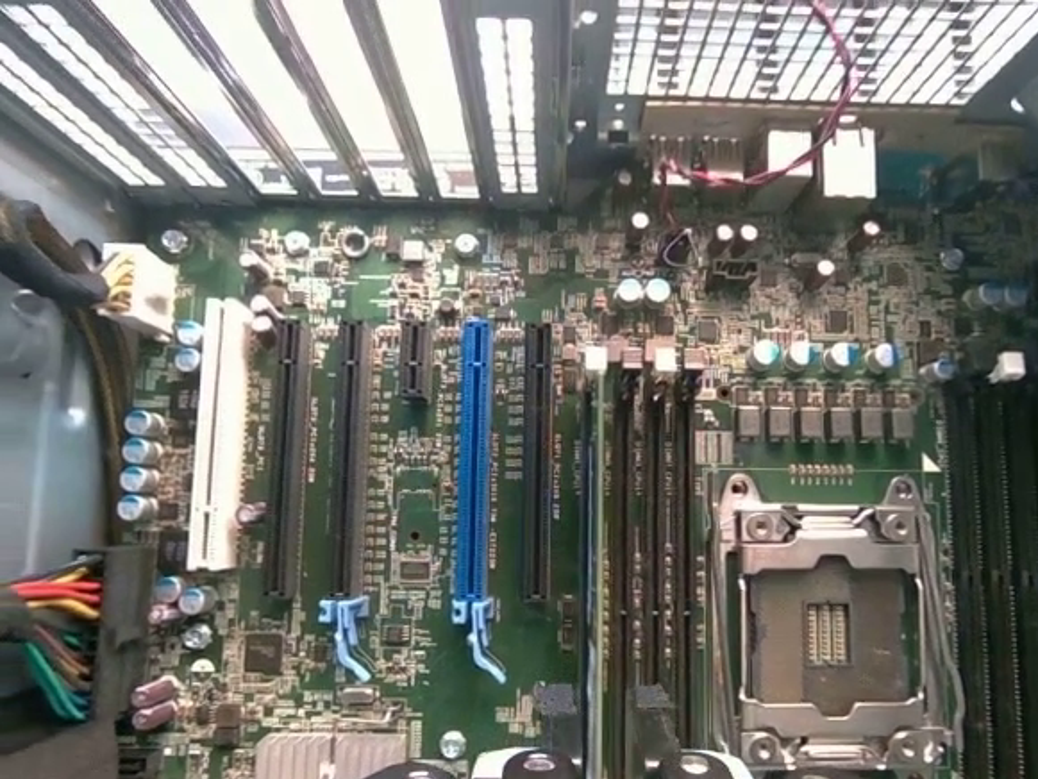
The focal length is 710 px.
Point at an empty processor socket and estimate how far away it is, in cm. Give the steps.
Location: (824, 617)
Endpoints: (816, 503), (842, 754)
Size in the image = √((842 − 816)² + (754 − 503)²) = 252 px
Actual size ≈ 8.0 cm
Distance from the camera = focal length × actual size / size in the image = 710 × 8.0 / 252 = 22.5 cm
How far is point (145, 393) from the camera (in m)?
0.235
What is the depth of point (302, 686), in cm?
22.5
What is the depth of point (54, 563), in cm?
20.8
